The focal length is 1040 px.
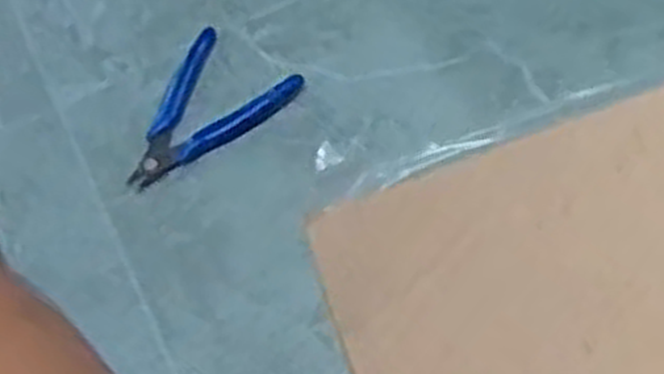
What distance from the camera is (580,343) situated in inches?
9.24

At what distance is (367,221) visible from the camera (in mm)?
240

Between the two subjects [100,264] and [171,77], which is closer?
[100,264]

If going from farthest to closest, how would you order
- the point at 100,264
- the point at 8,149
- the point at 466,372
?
the point at 8,149
the point at 100,264
the point at 466,372

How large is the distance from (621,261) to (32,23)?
0.651m

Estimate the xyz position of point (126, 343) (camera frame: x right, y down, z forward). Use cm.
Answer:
(-12.2, 9.4, 65.1)

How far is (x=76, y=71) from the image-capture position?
78.3 centimetres

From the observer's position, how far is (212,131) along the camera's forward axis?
0.714m

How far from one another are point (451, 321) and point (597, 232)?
0.133 feet

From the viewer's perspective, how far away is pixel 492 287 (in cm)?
23.8

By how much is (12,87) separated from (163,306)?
9.00 inches

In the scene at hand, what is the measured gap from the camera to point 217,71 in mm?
749

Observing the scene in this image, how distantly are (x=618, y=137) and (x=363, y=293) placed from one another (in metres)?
0.071

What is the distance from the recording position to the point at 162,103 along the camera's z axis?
74.7cm

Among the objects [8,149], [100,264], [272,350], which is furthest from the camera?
[8,149]

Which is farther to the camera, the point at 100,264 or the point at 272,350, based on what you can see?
the point at 100,264

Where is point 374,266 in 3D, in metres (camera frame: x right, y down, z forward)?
(0.010, 0.018, 0.238)

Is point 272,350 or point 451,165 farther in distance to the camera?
point 272,350

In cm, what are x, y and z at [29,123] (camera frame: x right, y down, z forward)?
(-20.9, -4.5, 76.0)

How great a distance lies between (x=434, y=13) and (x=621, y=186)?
0.513m

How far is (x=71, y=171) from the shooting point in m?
0.733

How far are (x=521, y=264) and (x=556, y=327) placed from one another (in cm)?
1.7

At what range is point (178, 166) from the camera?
27.84 inches
